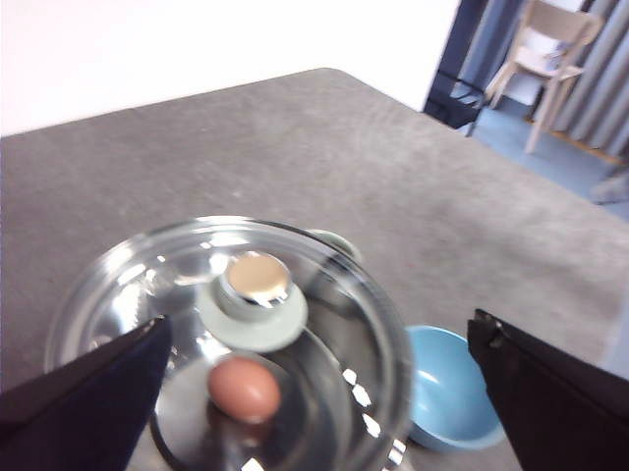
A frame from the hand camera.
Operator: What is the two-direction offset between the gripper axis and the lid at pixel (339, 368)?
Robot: It's 1.6 centimeters right and 17.3 centimeters down.
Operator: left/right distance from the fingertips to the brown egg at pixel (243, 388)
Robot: I'd say 1.6 centimeters left.
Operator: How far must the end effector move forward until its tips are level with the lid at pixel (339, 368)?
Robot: 21.0 centimeters forward.
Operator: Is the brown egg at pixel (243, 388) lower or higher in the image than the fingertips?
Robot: The brown egg at pixel (243, 388) is lower in the image.
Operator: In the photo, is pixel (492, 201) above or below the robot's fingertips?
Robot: In the photo, pixel (492, 201) is above the robot's fingertips.
